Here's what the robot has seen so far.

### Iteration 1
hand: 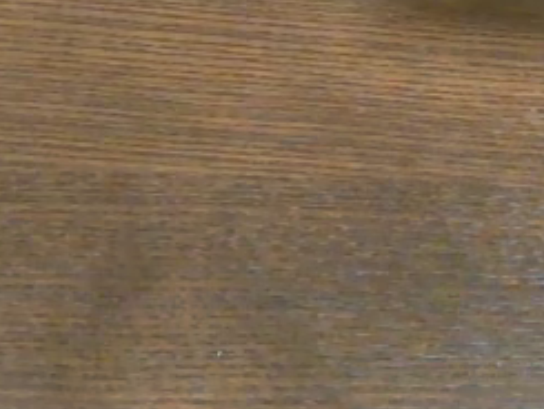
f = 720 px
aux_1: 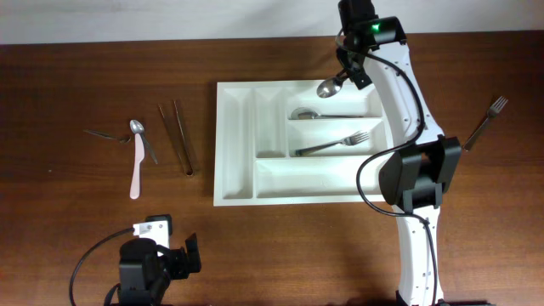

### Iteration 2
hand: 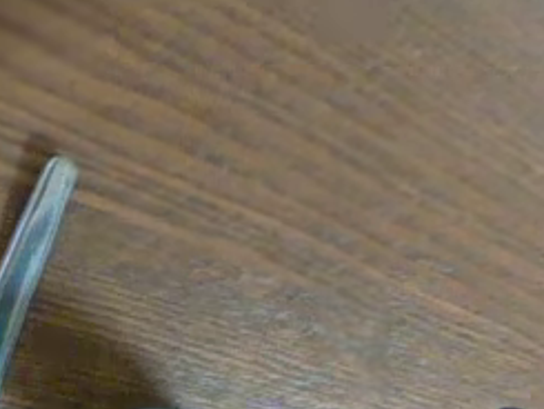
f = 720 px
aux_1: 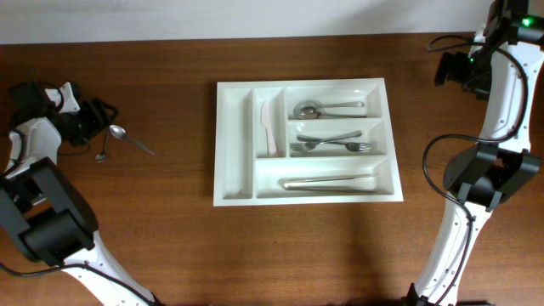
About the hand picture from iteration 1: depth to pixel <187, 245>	0.178 metres
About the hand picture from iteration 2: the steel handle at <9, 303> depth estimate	0.129 metres
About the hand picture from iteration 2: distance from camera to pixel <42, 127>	0.133 metres
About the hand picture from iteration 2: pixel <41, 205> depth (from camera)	0.131 metres
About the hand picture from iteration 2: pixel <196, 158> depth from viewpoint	0.149 metres
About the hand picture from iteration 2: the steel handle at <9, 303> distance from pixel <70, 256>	0.014 metres
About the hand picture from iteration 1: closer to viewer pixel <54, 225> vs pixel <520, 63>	pixel <54, 225>
